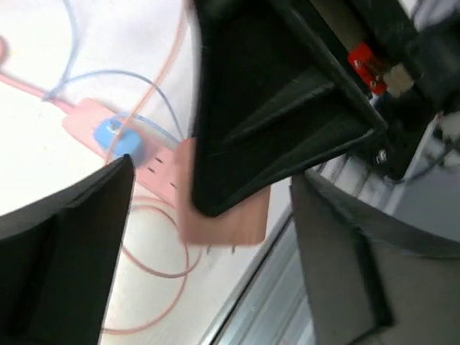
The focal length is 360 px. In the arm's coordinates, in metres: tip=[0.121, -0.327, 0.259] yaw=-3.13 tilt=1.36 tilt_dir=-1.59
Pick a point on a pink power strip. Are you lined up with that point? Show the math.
Pink power strip: pixel (156, 174)
Where the gripper would land if lowered vertically: (211, 168)
Gap right in the picture ≈ -0.037 m
Gap up in the picture ≈ 0.071 m
Picture right, in the arm's axes = (cos(yaw), sin(yaw)) = (cos(-3.13), sin(-3.13)) = (-1.000, -0.012)
Picture up, in the arm's axes = (-sin(yaw), cos(yaw)) = (0.012, -1.000)
Move = gap right · picture right + gap up · picture up = -0.037 · (-1.000, -0.012) + 0.071 · (0.012, -1.000) = (0.038, -0.071) m
New position = tip + move = (0.121, -0.327) + (0.038, -0.071) = (0.159, -0.398) m
Length of the move = √(0.038² + (-0.071)²) = 0.081 m
Lined up (within 0.02 m)? 0.081 ≥ 0.02, so no
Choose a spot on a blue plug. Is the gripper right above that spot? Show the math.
Blue plug: pixel (129, 143)
Where the gripper would land if lowered vertically: (211, 168)
Gap right in the picture ≈ -0.061 m
Gap up in the picture ≈ 0.084 m
Picture right, in the arm's axes = (cos(yaw), sin(yaw)) = (cos(-3.13), sin(-3.13)) = (-1.000, -0.012)
Picture up, in the arm's axes = (-sin(yaw), cos(yaw)) = (0.012, -1.000)
Move = gap right · picture right + gap up · picture up = -0.061 · (-1.000, -0.012) + 0.084 · (0.012, -1.000) = (0.062, -0.083) m
New position = tip + move = (0.121, -0.327) + (0.062, -0.083) = (0.183, -0.410) m
Length of the move = √(0.062² + (-0.083)²) = 0.104 m
Lined up (within 0.02 m)? 0.104 ≥ 0.02, so no
